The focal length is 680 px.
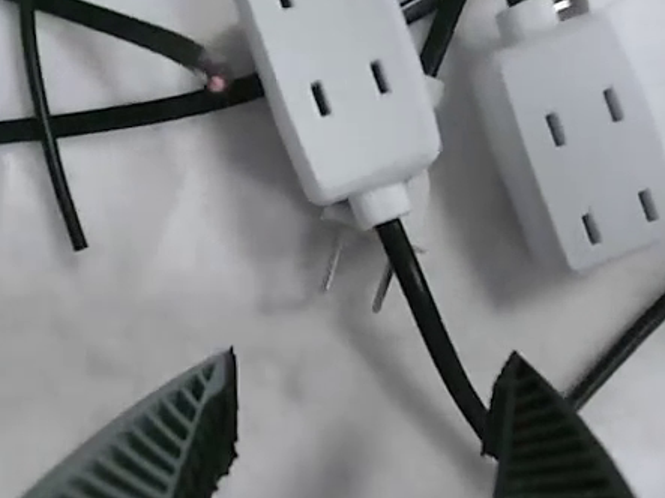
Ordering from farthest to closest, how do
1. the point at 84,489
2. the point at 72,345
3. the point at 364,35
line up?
the point at 72,345, the point at 364,35, the point at 84,489

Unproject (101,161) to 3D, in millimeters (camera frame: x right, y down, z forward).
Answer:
(-53, -20, 152)

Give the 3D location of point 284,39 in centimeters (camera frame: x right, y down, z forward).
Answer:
(-0.9, -4.0, 13.1)

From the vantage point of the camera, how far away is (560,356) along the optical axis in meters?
0.165

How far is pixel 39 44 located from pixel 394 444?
0.124 metres

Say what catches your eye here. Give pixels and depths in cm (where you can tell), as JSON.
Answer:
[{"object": "cord", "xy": [430, 315]}, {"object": "outlet socket", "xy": [337, 68], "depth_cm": 13.1}]

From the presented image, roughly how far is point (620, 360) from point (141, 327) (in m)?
0.110

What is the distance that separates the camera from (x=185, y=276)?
0.155 m

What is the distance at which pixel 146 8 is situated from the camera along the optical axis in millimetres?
152

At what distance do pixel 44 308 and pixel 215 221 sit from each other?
0.044m

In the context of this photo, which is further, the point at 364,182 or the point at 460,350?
the point at 460,350

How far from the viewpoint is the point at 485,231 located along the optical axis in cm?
16.2

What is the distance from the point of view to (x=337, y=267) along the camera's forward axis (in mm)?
159

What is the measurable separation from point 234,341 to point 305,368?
1.8cm

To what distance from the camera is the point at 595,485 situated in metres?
0.094

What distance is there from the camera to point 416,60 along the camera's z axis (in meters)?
0.133

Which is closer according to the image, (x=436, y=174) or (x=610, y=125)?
(x=610, y=125)

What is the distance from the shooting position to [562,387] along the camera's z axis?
16.6 centimetres
